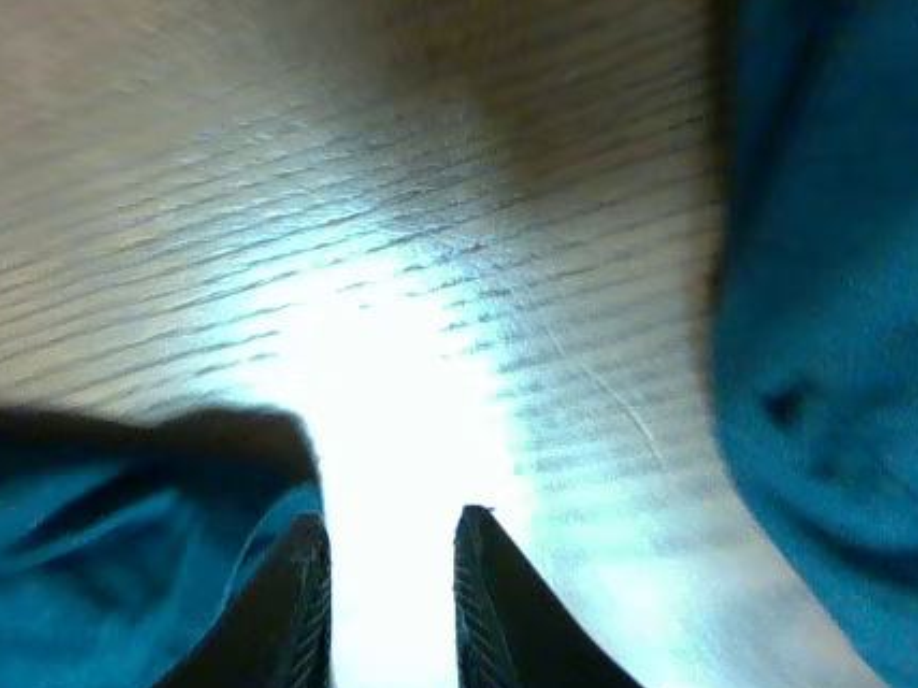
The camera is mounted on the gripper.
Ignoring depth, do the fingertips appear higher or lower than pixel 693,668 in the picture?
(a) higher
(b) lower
a

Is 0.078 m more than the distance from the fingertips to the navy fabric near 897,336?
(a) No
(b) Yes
a

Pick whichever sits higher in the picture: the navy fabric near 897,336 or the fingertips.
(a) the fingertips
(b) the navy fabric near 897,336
b

